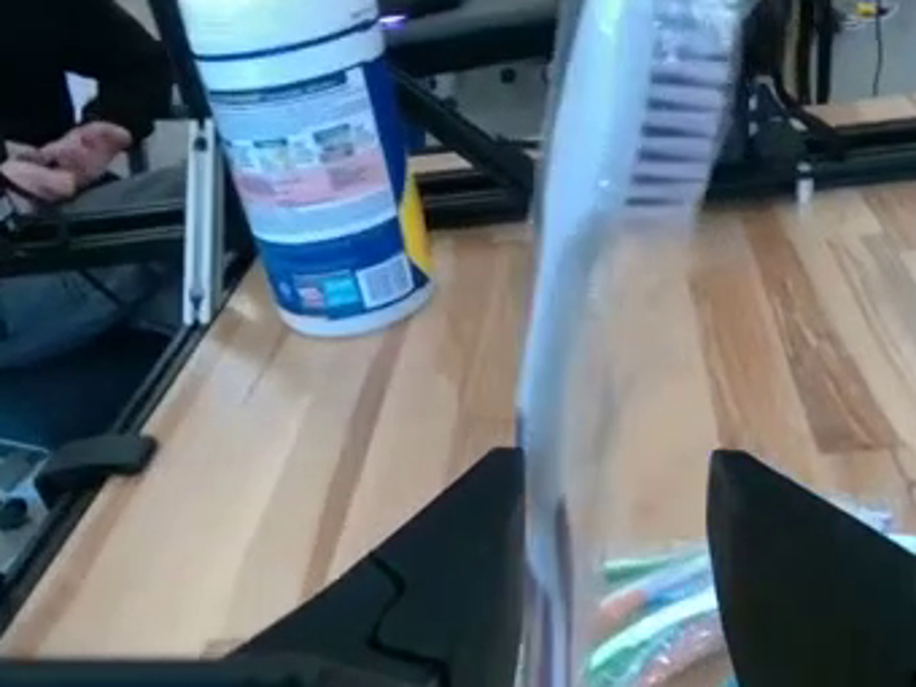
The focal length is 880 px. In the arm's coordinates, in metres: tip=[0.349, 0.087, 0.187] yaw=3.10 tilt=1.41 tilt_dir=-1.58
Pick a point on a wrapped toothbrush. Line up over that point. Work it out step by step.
Wrapped toothbrush: pixel (599, 198)
Where the gripper would land: (619, 486)
Offset right in the image ~ 0.002 m
Offset up in the image ~ 0.003 m
Image right, in the arm's axes = (cos(yaw), sin(yaw)) = (cos(3.10), sin(3.10)) = (-0.999, 0.042)
Image up, in the arm's axes = (-sin(yaw), cos(yaw)) = (-0.042, -0.999)
Move = offset right * image right + offset up * image up = 0.002 * (-0.999, 0.042) + 0.003 * (-0.042, -0.999) = (-0.002, -0.003) m
Goal = tip + move = (0.349, 0.087) + (-0.002, -0.003) = (0.347, 0.084) m
Distance to move = sqrt((-0.002)**2 + (-0.003)**2) = 0.004 m
Lined up before the move (within 0.02 m)? 0.004 < 0.02, so yes
